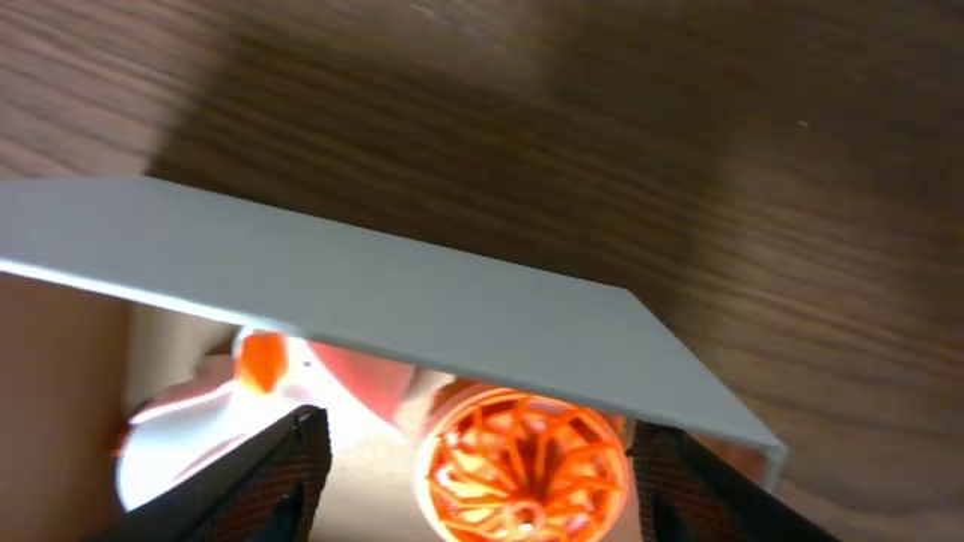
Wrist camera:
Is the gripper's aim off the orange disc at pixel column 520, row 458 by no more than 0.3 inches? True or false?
False.
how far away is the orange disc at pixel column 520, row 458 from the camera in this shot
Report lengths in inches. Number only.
4.4
